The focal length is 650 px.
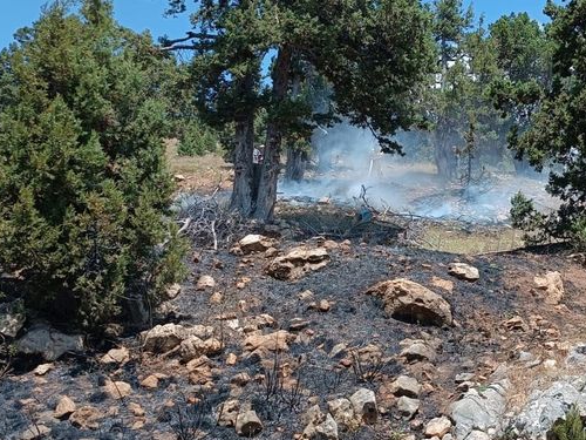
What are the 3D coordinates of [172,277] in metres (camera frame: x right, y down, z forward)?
(-0.99, 0.48, 5.40)

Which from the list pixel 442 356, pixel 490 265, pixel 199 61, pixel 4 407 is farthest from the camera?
pixel 199 61

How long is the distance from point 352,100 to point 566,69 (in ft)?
11.9

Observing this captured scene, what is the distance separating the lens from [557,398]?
161 inches

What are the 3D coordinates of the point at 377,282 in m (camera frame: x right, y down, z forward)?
(0.86, 0.63, 6.57)

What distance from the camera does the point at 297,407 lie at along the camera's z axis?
4454 mm

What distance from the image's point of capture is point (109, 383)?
4741mm

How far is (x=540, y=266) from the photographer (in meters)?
7.71

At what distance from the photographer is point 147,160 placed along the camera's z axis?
210 inches

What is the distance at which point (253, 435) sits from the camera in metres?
4.16

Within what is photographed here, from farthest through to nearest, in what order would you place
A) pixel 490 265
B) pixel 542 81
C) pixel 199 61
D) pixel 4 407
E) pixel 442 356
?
pixel 542 81
pixel 199 61
pixel 490 265
pixel 442 356
pixel 4 407

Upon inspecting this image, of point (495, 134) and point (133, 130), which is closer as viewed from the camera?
point (133, 130)

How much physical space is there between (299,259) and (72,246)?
286 centimetres

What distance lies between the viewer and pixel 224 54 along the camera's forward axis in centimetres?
1067

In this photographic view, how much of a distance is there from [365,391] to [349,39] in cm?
757

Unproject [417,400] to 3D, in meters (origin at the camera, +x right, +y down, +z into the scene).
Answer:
(0.88, 1.27, 4.54)

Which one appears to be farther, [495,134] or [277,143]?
[495,134]

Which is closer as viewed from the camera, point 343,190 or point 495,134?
point 343,190

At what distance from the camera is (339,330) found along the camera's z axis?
5667 mm

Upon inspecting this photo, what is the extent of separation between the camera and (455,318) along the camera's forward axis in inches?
237

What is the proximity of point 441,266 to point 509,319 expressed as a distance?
1244 millimetres

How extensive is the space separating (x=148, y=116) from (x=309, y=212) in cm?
1158

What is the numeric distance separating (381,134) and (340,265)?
5639 mm
